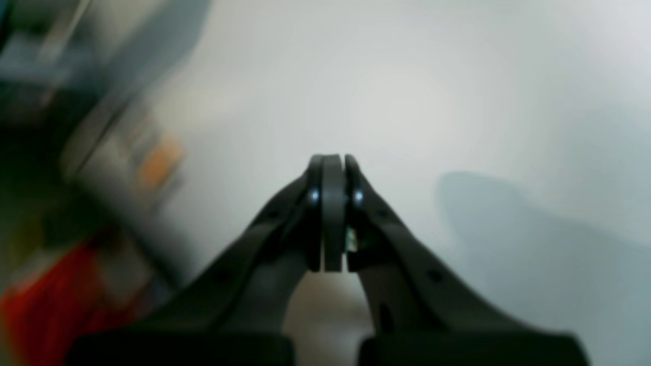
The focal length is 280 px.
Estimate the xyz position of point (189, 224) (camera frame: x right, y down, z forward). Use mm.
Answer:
(-207, 57, 404)

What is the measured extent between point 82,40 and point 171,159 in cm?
36.3

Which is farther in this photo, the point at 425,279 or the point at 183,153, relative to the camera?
the point at 183,153

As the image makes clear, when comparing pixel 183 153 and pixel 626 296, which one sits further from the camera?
pixel 183 153

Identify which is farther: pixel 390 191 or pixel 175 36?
pixel 175 36

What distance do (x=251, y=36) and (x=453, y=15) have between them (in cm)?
19.1

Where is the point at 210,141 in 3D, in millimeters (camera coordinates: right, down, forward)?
(-147, -55, 338)

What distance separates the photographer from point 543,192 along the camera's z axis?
0.494 feet

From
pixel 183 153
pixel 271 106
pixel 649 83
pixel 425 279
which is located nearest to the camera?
pixel 425 279

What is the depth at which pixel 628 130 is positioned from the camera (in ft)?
0.412

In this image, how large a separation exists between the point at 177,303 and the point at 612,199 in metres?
0.186

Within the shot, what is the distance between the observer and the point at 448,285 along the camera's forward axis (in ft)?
0.198

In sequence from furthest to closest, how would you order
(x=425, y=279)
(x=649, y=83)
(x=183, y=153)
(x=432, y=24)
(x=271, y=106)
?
(x=183, y=153)
(x=271, y=106)
(x=432, y=24)
(x=649, y=83)
(x=425, y=279)

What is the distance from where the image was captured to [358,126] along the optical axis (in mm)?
215

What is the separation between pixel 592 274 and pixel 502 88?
0.360ft

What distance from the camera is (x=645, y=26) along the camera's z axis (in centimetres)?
11.7

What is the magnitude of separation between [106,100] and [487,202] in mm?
605

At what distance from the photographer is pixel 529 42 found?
144 millimetres

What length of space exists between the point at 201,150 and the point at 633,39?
0.381m

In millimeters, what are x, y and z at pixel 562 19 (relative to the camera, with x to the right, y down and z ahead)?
(114, -83, 134)

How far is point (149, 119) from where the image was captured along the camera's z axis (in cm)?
42.4

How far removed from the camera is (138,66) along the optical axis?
420 millimetres

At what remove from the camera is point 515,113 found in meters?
0.152
